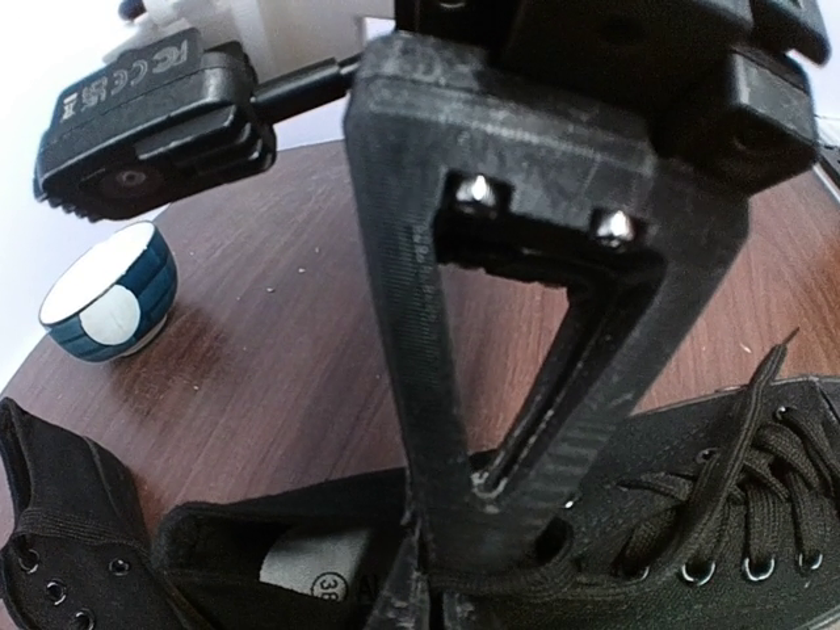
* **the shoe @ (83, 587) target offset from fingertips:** left: 12.0 centimetres; down: 3.5 centimetres; back: 0.9 centimetres
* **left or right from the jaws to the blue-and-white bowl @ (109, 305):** left
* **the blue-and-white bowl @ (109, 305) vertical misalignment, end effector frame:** up: 0.7 centimetres
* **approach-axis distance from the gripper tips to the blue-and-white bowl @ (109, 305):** 14.4 centimetres
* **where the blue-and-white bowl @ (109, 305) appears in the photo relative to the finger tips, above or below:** above
